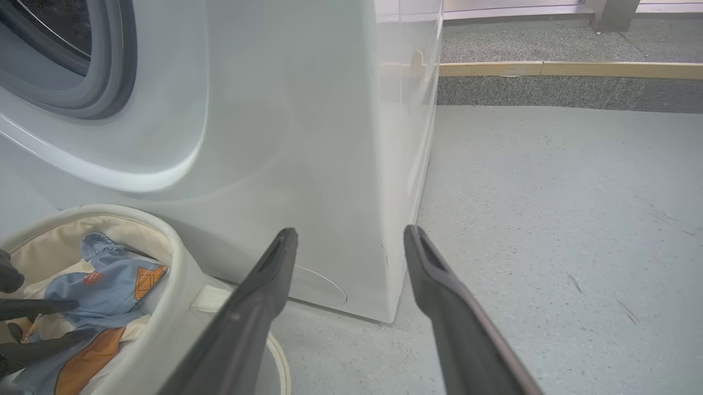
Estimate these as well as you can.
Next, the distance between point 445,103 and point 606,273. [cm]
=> Estimated: 55.7 cm.
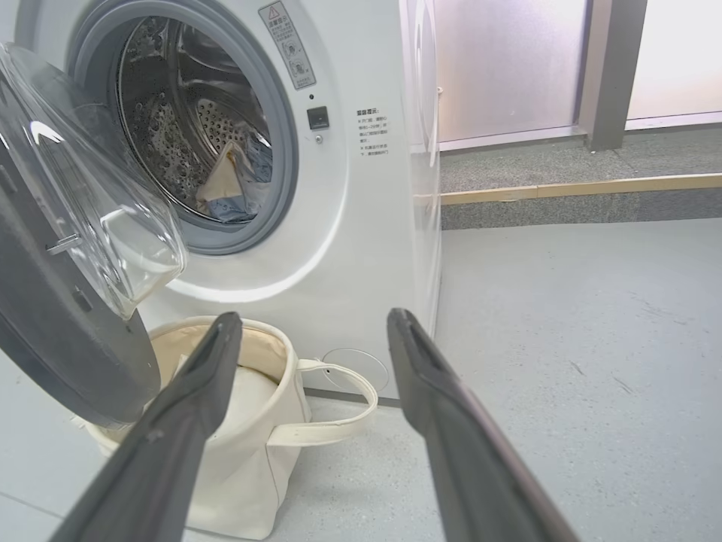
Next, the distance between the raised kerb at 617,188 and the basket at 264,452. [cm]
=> Estimated: 106.3 cm.
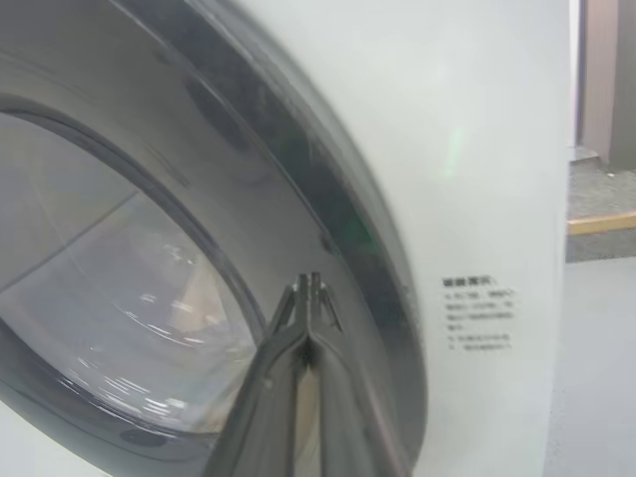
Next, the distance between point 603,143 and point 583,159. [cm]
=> Estimated: 6.6 cm.
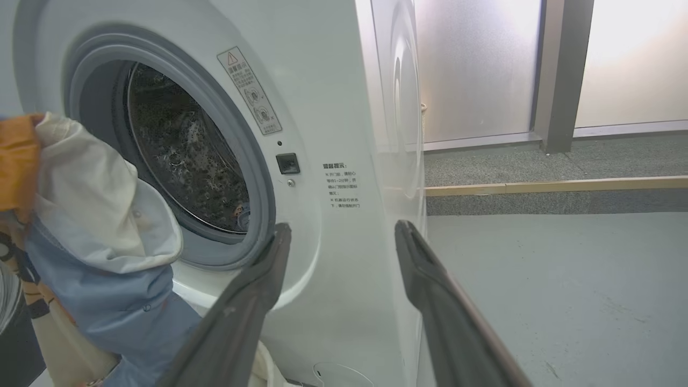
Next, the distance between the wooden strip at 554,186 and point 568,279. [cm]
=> Estimated: 31.9 cm.
